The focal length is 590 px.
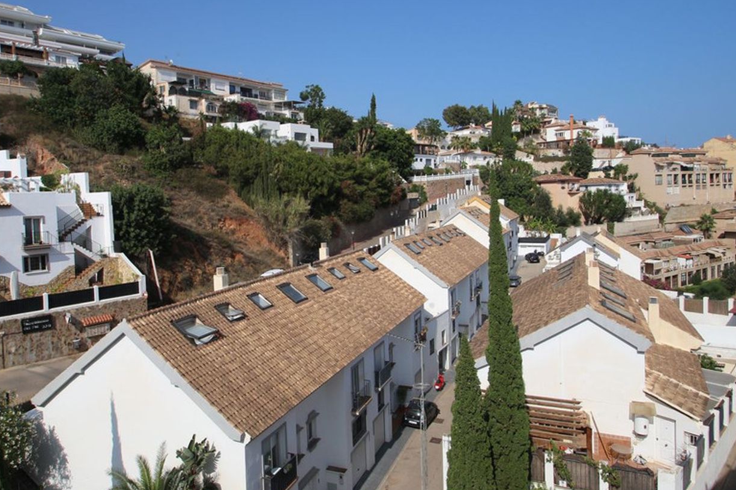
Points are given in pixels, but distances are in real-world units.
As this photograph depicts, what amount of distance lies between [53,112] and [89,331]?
1160 inches

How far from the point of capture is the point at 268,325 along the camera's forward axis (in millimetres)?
17474

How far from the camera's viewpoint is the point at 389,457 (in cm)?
2169

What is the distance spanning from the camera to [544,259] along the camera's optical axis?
60.6 metres

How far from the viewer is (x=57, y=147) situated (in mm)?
45341

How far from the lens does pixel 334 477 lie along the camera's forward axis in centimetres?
1837

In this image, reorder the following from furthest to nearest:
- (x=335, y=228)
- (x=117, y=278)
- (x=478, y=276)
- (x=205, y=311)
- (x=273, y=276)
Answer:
(x=335, y=228)
(x=478, y=276)
(x=117, y=278)
(x=273, y=276)
(x=205, y=311)

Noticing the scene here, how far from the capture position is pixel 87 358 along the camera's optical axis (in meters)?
13.8

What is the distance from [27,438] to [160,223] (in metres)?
21.2

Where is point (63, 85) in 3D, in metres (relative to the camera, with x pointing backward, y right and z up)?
(-49.71, -26.62, 13.94)

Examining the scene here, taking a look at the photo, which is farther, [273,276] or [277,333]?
[273,276]

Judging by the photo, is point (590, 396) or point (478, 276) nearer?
point (590, 396)

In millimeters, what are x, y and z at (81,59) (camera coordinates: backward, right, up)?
(-68311, -34350, 22260)

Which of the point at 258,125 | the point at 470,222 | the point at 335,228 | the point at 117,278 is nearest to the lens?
the point at 117,278

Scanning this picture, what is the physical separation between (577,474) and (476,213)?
30563 millimetres

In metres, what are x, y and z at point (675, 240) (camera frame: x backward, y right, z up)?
(-62.13, 31.17, 0.58)

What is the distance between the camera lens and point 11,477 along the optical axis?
13555 mm

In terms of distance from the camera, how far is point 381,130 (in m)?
79.5

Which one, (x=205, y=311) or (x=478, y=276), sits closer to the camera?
(x=205, y=311)

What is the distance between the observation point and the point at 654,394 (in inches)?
676

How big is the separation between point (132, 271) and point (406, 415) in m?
15.9

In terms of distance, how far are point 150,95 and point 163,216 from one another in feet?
85.2

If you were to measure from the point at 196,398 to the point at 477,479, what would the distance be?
747cm
